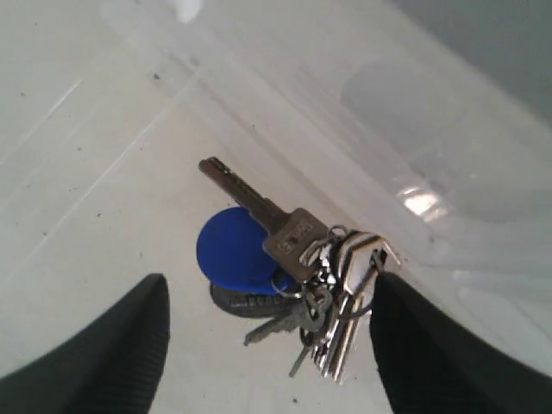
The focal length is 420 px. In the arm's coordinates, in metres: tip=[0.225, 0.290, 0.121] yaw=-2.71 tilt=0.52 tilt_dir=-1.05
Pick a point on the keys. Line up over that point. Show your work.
Keys: pixel (297, 241)
Going straight down, the gripper lands at: (275, 294)
Offset right in the image ≈ 0.008 m
Offset up in the image ≈ 0.018 m
Image right, in the arm's axes = (cos(yaw), sin(yaw)) = (cos(-2.71), sin(-2.71)) = (-0.908, -0.418)
Image up, in the arm's axes = (-sin(yaw), cos(yaw)) = (0.418, -0.908)
Move = offset right × image right + offset up × image up = 0.008 × (-0.908, -0.418) + 0.018 × (0.418, -0.908) = (0.000, -0.020) m
Goal = tip + move = (0.225, 0.290) + (0.000, -0.020) = (0.225, 0.270) m
Length of the move = √(0.000² + (-0.020)²) = 0.02000 m
Lined up to begin with (within 0.02 m)? 0.02000 ≥ 0.02, so no
